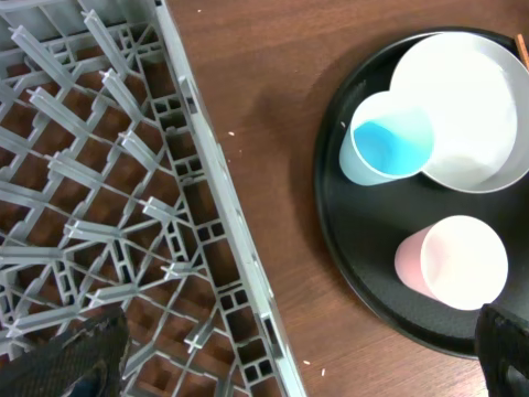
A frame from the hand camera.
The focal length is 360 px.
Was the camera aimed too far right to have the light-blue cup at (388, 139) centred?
no
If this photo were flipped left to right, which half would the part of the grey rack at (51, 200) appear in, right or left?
right
